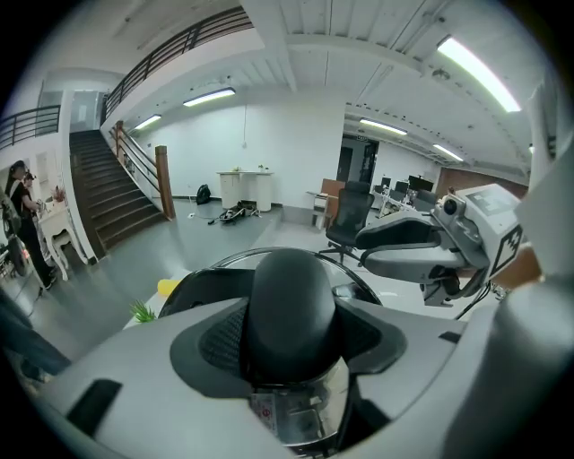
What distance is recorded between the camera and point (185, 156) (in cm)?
271.3

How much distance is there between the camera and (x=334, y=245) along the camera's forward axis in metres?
2.007

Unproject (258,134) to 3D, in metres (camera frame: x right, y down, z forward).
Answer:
(-0.609, -1.973, 2.346)

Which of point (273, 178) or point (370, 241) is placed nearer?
point (370, 241)

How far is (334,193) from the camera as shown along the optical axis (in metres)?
2.486

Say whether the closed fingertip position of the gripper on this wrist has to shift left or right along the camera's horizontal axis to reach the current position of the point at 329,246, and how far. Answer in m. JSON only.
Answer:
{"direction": "right", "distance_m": 0.654}

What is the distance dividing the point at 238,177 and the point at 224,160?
27.57 inches

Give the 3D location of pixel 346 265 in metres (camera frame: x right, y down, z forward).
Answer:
(0.793, 0.469, 1.756)

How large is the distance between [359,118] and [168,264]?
479.1cm

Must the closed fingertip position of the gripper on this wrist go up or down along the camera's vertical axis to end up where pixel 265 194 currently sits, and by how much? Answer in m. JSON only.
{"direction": "up", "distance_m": 0.750}

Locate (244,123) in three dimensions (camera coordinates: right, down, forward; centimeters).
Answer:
(-91.6, -223.5, 226.9)

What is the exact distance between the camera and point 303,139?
90.50 inches

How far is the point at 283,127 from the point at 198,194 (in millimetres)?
2441

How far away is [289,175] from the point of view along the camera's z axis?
8.643 feet

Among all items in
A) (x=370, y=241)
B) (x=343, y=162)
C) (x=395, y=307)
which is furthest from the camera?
(x=343, y=162)

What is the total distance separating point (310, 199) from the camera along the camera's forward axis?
9.133 feet

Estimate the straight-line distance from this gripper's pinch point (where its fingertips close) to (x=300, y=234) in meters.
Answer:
2.361

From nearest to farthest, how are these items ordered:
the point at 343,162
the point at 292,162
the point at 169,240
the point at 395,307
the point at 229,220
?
1. the point at 395,307
2. the point at 169,240
3. the point at 229,220
4. the point at 292,162
5. the point at 343,162

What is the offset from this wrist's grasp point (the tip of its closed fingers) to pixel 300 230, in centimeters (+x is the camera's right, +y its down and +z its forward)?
(20.2, -7.2, 247.6)

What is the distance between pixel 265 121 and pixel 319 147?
3.958 feet

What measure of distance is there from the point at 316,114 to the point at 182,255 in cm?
310.4

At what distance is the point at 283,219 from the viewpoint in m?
2.976

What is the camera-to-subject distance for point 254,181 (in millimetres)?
2778

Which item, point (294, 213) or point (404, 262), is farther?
point (294, 213)

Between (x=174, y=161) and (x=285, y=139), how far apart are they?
122.57 inches

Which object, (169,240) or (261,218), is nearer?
(169,240)

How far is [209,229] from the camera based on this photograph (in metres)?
1.801
